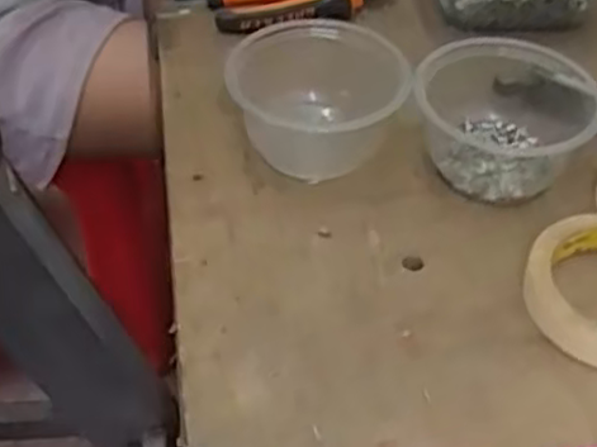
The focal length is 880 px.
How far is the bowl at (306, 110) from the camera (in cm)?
58.3
